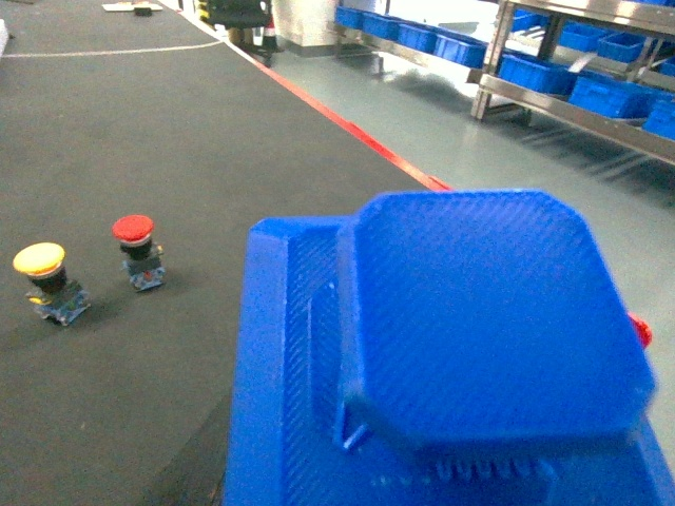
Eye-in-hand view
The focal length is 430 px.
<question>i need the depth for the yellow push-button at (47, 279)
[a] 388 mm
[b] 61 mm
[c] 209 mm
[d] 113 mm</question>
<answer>a</answer>
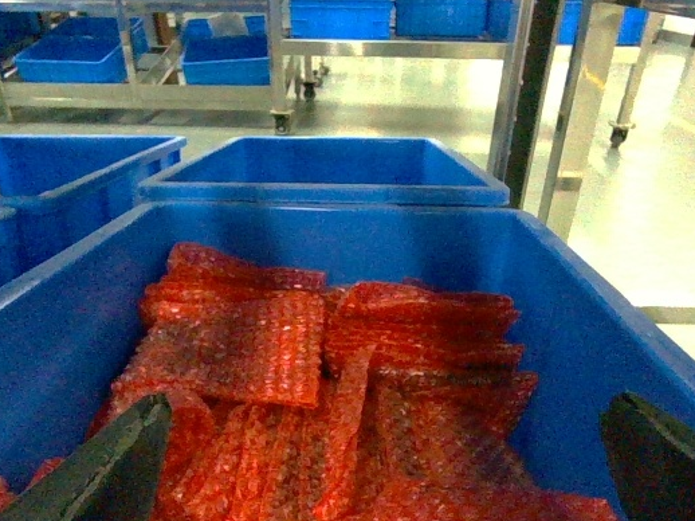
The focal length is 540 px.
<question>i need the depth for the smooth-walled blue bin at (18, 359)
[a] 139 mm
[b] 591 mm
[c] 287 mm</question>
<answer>c</answer>
